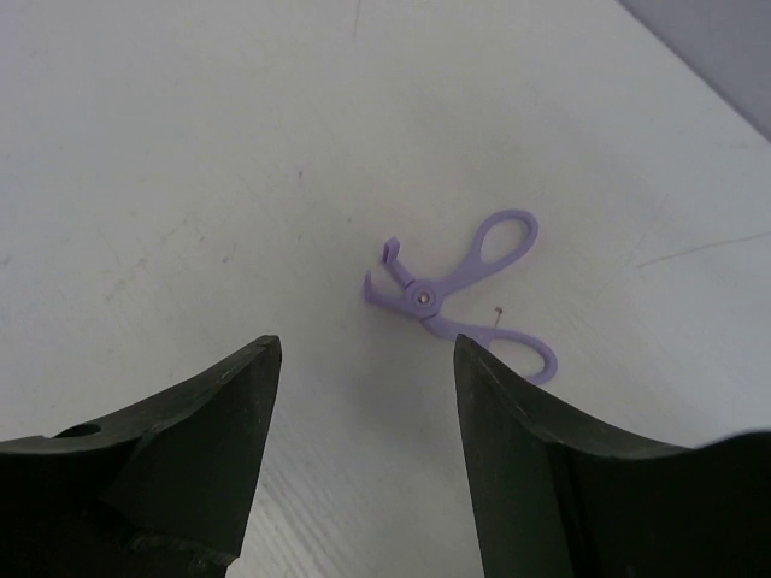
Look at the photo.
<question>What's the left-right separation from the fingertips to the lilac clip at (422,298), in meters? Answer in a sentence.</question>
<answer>Centering the tool tip on the lilac clip at (422,298) calls for a sideways translation of 0.023 m to the right.</answer>
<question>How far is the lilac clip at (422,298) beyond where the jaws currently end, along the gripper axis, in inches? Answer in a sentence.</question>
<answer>The along-axis distance from the fingertips to the lilac clip at (422,298) works out to 2.4 in.</answer>
